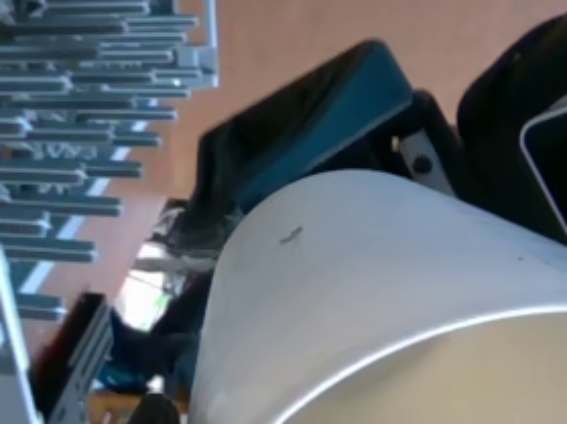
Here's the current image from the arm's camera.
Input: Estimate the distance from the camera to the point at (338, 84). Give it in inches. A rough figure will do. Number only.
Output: 8
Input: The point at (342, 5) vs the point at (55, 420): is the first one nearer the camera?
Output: no
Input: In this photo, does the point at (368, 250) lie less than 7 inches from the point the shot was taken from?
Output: yes
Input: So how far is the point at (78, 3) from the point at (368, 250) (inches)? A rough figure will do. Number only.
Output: 17
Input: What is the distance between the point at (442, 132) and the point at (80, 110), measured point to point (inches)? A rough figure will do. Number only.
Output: 13
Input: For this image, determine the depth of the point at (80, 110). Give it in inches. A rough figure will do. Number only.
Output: 19
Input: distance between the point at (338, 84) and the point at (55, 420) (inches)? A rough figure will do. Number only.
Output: 16
